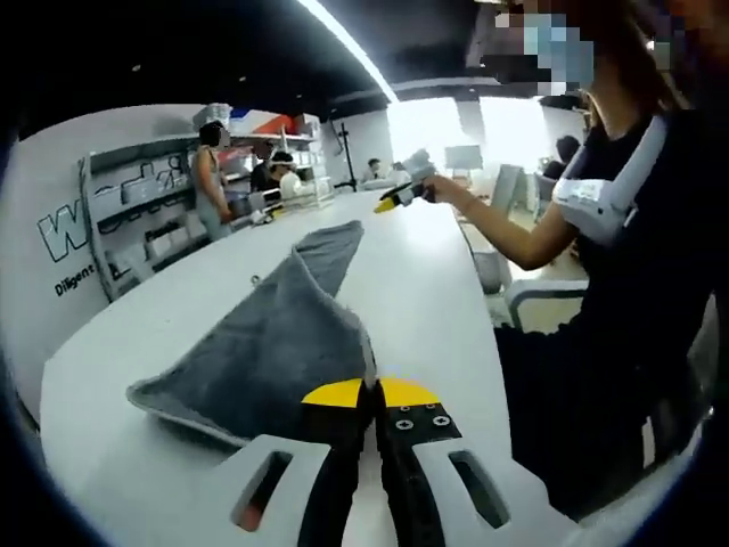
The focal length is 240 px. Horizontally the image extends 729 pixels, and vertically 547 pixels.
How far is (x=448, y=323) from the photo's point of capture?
0.866ft

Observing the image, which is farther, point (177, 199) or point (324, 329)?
point (177, 199)

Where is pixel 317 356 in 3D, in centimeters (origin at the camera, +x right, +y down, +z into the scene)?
(-4.8, 7.6, 21.3)

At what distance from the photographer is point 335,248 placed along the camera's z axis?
0.547m

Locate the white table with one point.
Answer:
(114, 376)

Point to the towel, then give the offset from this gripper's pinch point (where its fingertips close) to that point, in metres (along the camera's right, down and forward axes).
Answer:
(268, 348), offset (-0.112, 0.033, 0.125)

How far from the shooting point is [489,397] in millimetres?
162

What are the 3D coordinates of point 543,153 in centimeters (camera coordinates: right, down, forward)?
(407.1, -281.3, 400.3)

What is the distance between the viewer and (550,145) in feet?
12.602

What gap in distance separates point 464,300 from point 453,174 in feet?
18.740

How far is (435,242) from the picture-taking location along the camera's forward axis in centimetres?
53.0

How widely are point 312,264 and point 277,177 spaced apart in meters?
2.162

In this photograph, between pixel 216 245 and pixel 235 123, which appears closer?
pixel 216 245

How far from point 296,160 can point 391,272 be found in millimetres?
4252

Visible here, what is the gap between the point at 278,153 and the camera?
213.8 cm

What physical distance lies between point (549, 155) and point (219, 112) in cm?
638.8

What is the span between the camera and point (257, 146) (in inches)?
134.21

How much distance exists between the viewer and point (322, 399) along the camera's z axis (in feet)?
0.298

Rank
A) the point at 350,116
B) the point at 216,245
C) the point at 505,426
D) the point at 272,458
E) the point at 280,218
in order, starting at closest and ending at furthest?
the point at 272,458 < the point at 505,426 < the point at 216,245 < the point at 280,218 < the point at 350,116
